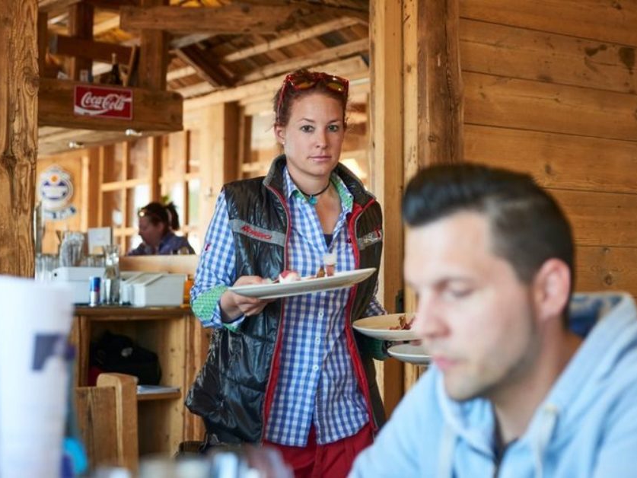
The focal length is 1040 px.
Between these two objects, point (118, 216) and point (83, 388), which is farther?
point (118, 216)

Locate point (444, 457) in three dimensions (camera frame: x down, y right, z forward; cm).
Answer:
(31, 18, 148)

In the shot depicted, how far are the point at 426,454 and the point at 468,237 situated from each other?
392 mm

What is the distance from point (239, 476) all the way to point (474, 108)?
9.89 feet

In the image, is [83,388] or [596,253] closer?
[83,388]

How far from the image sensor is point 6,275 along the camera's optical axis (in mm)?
3502

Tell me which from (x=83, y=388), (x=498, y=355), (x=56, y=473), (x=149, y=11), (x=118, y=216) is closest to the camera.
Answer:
(x=56, y=473)

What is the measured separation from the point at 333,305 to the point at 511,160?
156 cm

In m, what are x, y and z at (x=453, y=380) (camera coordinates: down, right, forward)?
(0.18, 0.17, 1.33)

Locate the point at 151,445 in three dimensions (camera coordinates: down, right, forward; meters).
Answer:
(1.02, -0.83, 5.17)

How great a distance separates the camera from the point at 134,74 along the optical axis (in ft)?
28.0

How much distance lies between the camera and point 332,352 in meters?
2.62

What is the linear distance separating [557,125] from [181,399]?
2.19 meters

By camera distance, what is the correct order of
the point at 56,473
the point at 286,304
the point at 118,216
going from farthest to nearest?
the point at 118,216, the point at 286,304, the point at 56,473

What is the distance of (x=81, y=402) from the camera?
6.10 ft

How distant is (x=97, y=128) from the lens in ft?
26.6

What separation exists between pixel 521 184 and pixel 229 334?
1.44 metres

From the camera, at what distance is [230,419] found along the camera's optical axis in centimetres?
258

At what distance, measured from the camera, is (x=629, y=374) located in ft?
4.16

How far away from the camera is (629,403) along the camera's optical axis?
1245 millimetres

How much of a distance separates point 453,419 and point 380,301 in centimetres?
226

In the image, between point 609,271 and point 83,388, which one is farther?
point 609,271

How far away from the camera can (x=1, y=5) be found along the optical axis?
138 inches
